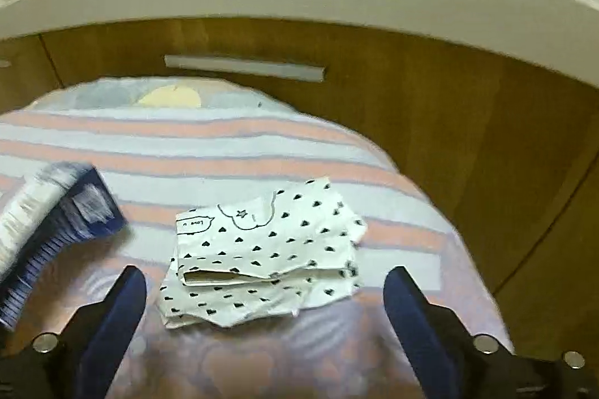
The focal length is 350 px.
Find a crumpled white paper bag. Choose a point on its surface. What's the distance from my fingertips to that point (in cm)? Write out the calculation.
Where the fingertips would meet: pixel (270, 280), depth ≈ 12.9 cm
Crumpled white paper bag: pixel (268, 251), depth ≈ 14.6 cm
Ahead = object depth − fingertip depth = 14.6 − 12.9 = 1.7 cm
Right of the fingertips ≈ -0.1 cm
Down from the fingertips ≈ -0.8 cm
Distance = √(ahead² + right² + down²) = √(1.7² + (-0.1)² + (-0.8)²) = 1.9 cm
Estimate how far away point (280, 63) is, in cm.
24.9
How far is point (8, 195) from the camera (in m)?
0.213
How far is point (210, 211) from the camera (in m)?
0.176
